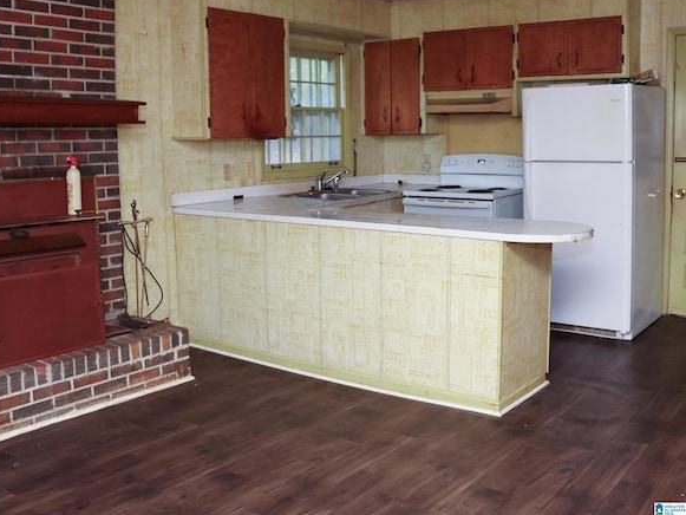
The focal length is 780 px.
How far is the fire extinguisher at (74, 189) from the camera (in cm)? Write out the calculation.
Endpoints: (72, 156), (74, 216)
Real size ≈ 31.9 cm
Apparent size = √((74 − 72)² + (216 − 156)²) = 60 px
Depth = focal length × real size / apparent size = 780 × 31.9 / 60 = 414.7 cm
